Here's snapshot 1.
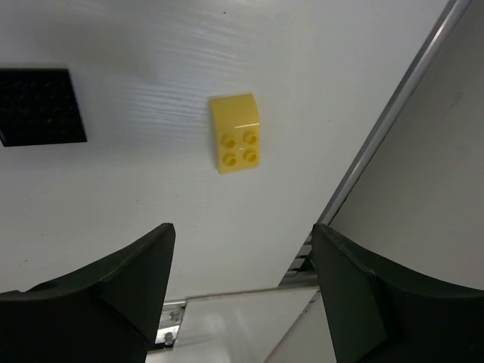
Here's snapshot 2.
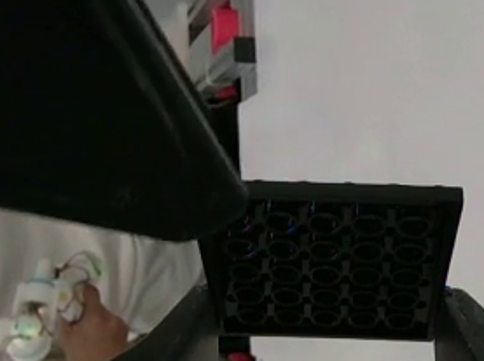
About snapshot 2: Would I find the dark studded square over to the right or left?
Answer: right
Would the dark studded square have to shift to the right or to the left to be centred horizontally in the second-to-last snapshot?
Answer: right
